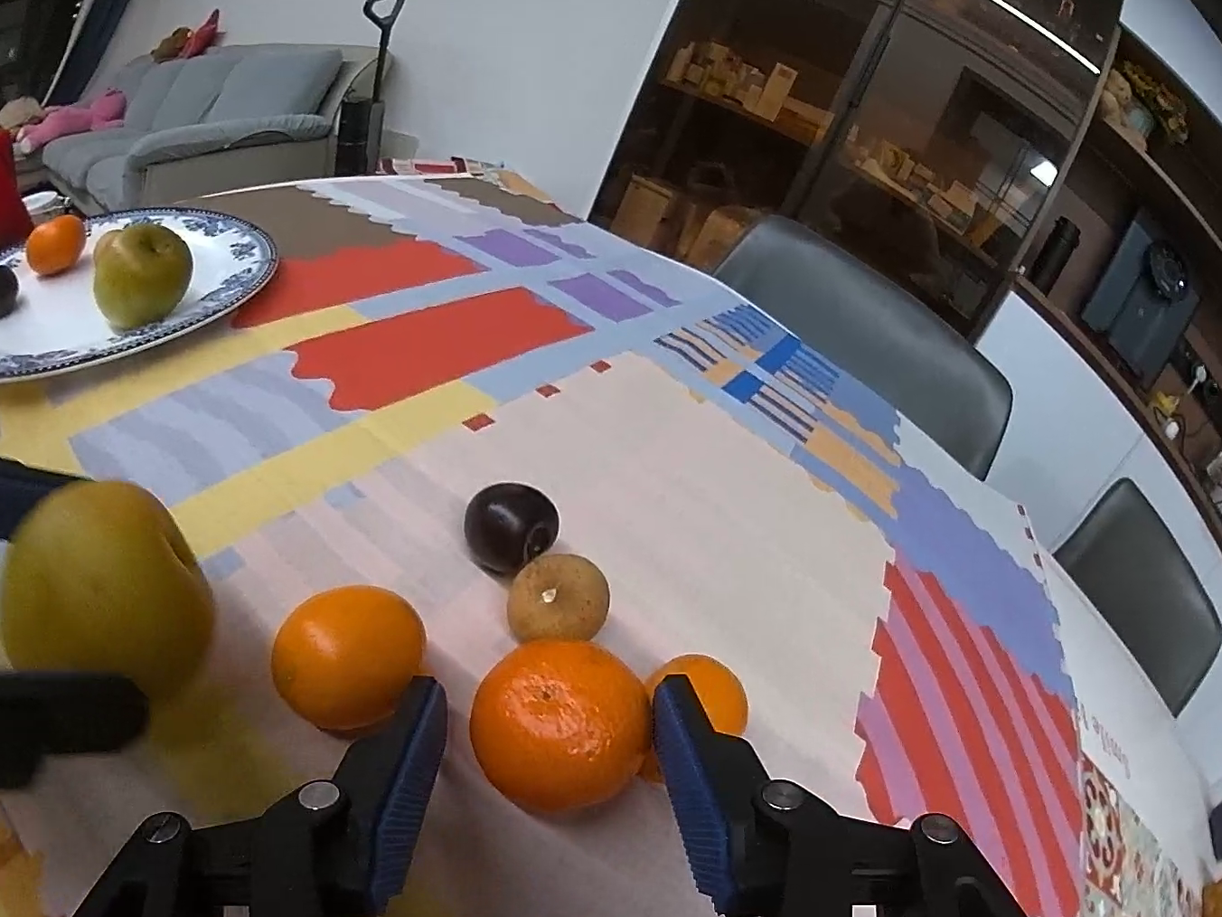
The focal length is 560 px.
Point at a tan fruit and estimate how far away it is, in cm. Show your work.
Pixel: (563, 592)
Opposite edges: (508, 599), (609, 595)
Size in the image = √((609 − 508)² + (599 − 595)²) = 101 px
Actual size ≈ 2.7 cm
Depth = focal length × actual size ÷ size in the image = 560 × 2.7 ÷ 101 = 15.0 cm
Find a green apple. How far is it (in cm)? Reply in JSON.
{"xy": [141, 261], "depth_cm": 16.2}
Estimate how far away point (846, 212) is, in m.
0.872
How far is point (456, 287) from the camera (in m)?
0.305
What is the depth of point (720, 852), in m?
0.068
